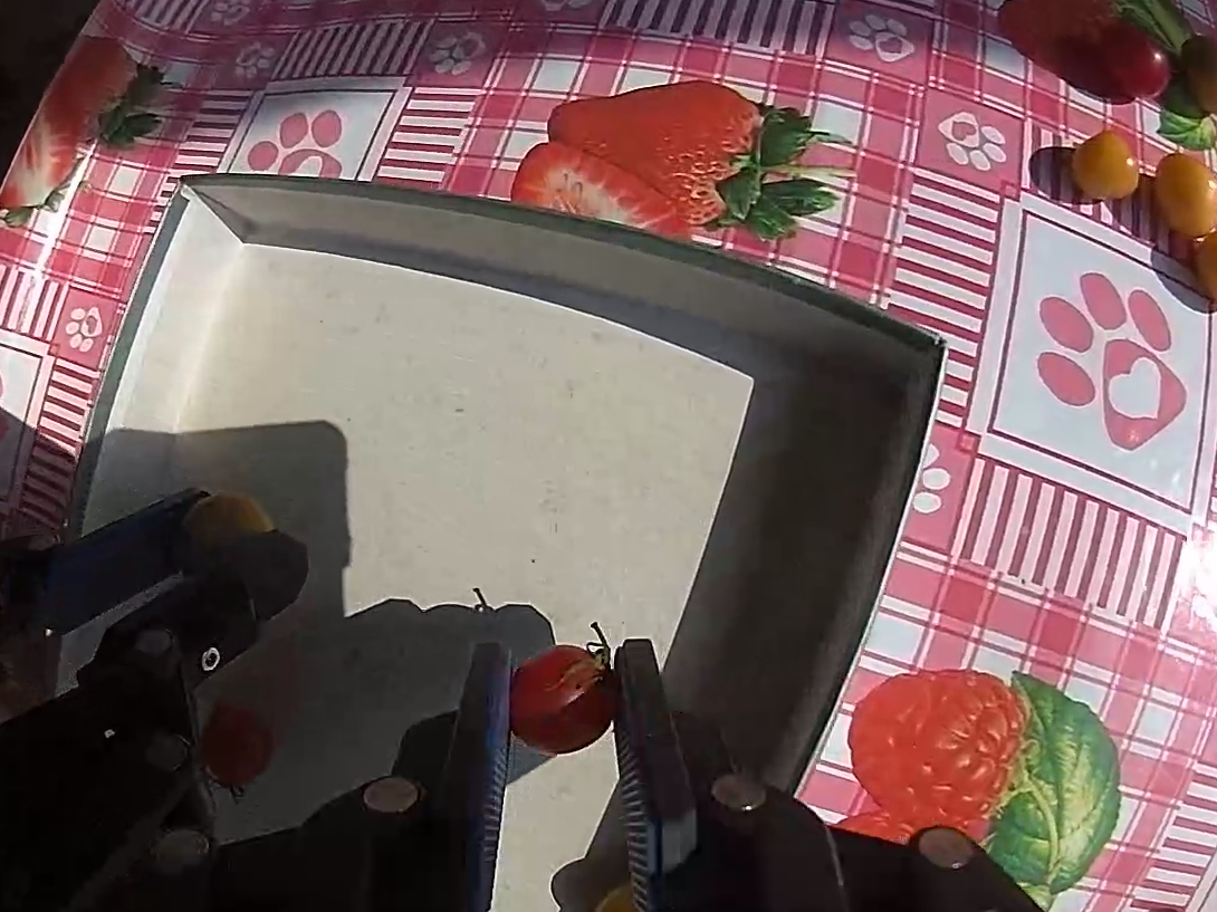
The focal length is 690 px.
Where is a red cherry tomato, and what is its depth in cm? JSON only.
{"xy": [562, 698], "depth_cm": 11.1}
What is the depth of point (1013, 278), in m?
0.14
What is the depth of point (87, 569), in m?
0.13
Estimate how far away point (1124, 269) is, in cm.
12.8
